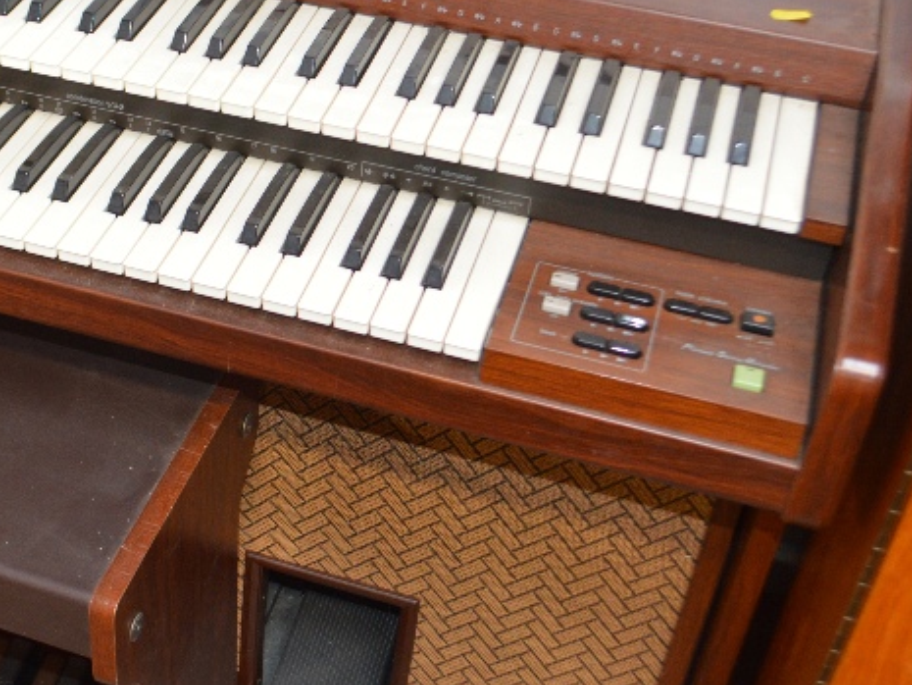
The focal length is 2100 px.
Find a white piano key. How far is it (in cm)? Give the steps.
Location: (485, 287)
Edge pixels: (459, 358), (512, 216)
Size in the image = √((512 − 459)² + (358 − 216)²) = 152 px
Physical size ≈ 10.3 cm
Distance from the camera = focal length × physical size ÷ size in the image = 2100 × 10.3 ÷ 152 = 142.3 cm
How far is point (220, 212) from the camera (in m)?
1.508
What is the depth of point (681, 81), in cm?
152.4
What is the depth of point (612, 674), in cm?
171.2
